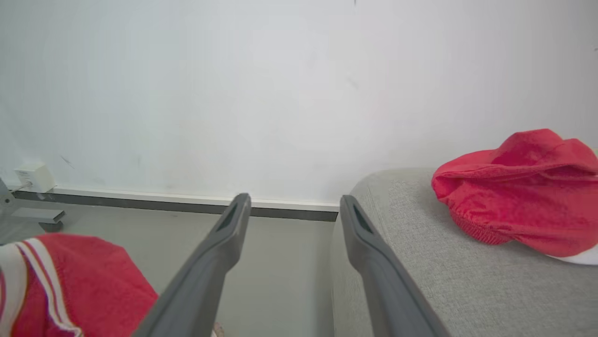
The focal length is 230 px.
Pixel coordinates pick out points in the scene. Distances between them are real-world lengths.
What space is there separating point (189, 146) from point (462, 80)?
0.73 m

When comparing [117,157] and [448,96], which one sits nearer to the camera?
[448,96]

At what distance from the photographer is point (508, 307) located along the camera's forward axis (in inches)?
6.93

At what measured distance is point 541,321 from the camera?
16.1 centimetres

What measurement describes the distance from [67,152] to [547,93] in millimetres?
1378

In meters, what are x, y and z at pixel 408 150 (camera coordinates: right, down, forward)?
(0.303, -0.101, 0.624)

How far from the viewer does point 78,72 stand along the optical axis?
22.54 inches

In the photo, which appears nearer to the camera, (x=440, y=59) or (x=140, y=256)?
(x=440, y=59)

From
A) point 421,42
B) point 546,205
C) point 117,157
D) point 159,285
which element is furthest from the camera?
point 117,157

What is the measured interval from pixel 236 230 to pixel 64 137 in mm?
947

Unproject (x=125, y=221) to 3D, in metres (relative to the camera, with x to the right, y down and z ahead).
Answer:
(-0.591, 0.119, 0.764)

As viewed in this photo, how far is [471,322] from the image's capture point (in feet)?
0.58

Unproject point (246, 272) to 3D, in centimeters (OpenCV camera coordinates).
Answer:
(-14.1, 23.3, 61.5)

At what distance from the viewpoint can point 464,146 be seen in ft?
1.99

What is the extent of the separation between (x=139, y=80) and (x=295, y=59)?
40.9 centimetres

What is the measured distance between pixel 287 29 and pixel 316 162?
0.33 m

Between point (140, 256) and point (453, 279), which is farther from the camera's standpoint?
point (140, 256)

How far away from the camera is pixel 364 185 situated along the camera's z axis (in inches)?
15.57

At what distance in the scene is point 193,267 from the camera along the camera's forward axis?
2.75 inches

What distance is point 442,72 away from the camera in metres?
0.51

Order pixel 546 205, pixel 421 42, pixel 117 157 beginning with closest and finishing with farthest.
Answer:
pixel 546 205
pixel 421 42
pixel 117 157

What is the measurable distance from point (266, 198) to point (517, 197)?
627 millimetres

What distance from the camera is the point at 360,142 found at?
0.62 metres
